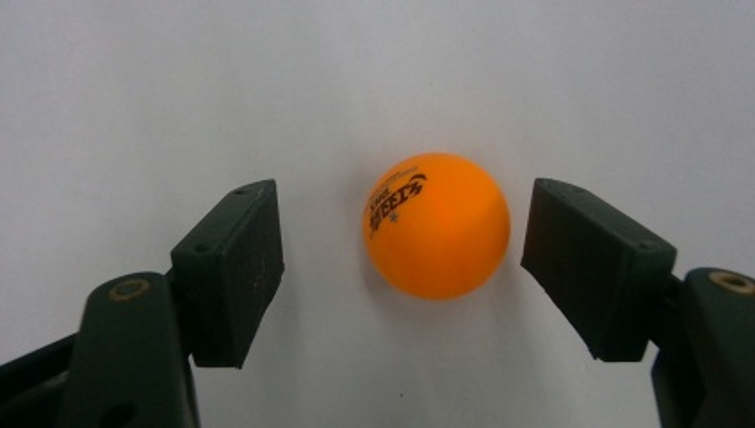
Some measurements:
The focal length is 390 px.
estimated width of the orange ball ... 3.8 centimetres.
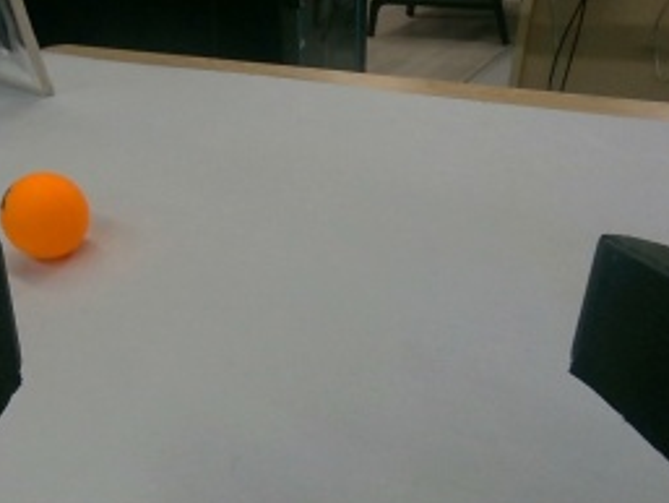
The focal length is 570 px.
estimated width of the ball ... 3.8 centimetres.
